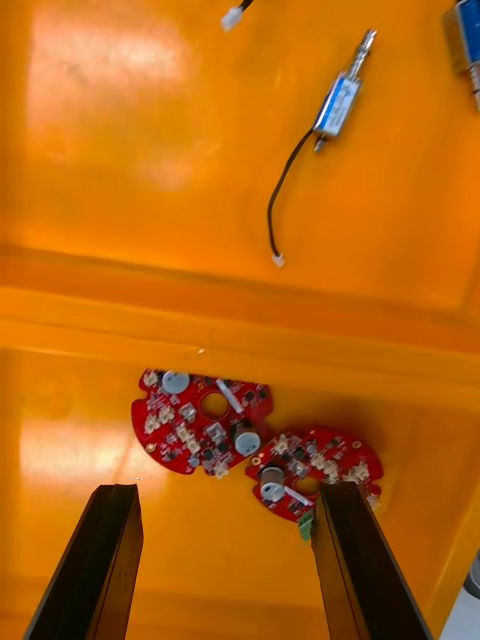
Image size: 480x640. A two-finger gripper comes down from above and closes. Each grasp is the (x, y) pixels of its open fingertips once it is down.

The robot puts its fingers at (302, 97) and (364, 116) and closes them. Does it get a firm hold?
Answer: Yes

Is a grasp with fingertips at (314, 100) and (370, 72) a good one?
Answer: No

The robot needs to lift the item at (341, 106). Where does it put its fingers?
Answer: [[282, 111], [336, 171]]

